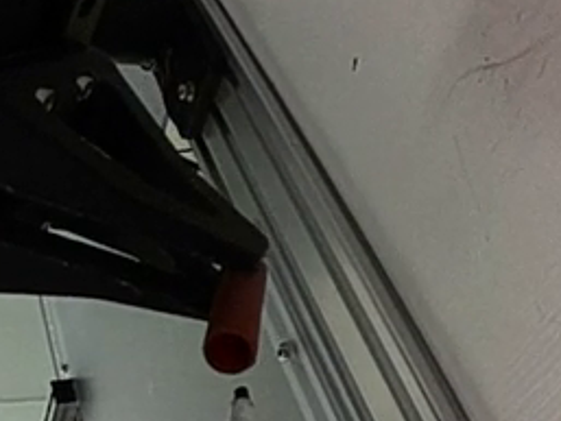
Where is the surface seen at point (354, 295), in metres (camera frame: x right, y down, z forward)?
(0.037, 0.042, 0.368)

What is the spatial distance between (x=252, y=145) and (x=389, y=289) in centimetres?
14.6

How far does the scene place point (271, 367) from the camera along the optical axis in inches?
16.99

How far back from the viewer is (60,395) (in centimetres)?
82.9

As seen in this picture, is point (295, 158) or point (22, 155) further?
point (295, 158)

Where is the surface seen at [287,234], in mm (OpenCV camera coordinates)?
(4, 13, 419)

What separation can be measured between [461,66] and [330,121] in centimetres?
10.3

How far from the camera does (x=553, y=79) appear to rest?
0.27 meters

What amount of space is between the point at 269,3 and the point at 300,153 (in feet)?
0.35

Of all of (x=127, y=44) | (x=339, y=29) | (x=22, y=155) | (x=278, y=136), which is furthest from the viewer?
(x=127, y=44)

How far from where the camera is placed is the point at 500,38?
28.9 cm

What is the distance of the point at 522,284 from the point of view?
0.28 m

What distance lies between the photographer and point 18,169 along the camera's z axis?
0.515ft

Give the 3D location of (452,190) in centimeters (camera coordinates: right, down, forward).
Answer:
(7.4, -0.9, 31.6)

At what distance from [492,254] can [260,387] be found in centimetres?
20.0

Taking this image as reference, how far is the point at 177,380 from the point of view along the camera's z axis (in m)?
0.56

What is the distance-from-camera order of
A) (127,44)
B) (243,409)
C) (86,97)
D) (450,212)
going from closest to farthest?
(243,409) → (86,97) → (450,212) → (127,44)

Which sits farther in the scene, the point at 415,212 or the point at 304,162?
the point at 304,162

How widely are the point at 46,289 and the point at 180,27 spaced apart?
15.51 inches

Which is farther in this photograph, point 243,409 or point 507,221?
point 507,221

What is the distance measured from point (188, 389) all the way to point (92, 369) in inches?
10.14

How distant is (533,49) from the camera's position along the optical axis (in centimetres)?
27.5

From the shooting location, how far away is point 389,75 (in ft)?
1.16
